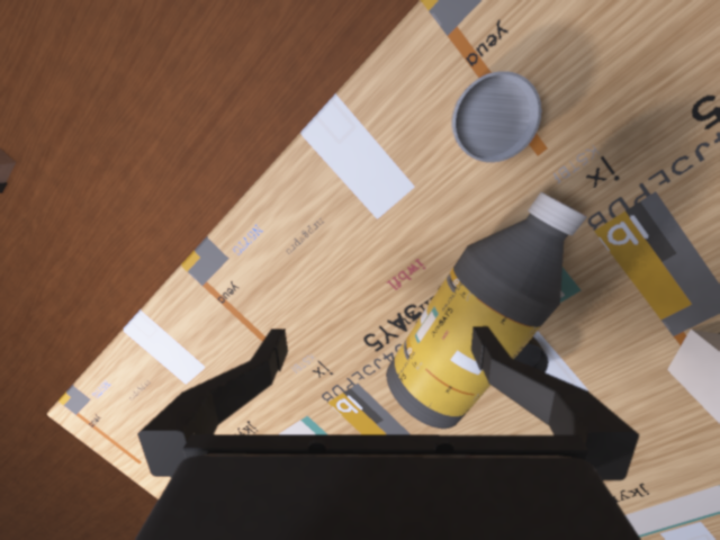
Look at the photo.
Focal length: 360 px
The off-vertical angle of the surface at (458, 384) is 87 degrees.
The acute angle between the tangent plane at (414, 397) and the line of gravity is 63 degrees.
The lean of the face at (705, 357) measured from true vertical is 0 degrees.
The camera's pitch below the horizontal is 65 degrees.
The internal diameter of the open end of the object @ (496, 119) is 4.8cm.
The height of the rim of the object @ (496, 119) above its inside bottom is 1.8cm.
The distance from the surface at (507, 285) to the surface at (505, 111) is 11.3cm.
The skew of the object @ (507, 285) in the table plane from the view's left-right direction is 65 degrees.
